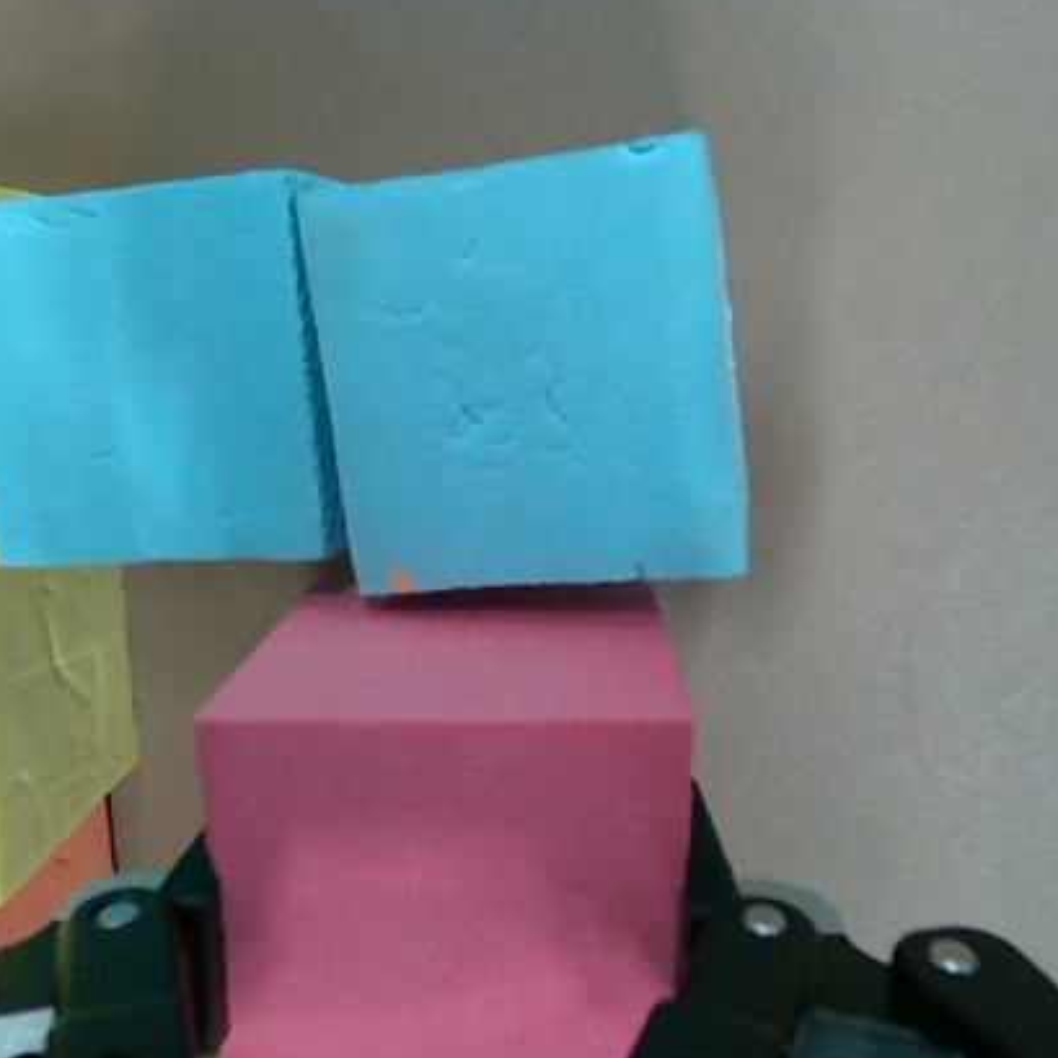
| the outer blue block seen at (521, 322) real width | 0.057 m. |
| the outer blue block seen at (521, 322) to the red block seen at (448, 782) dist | 0.060 m. |
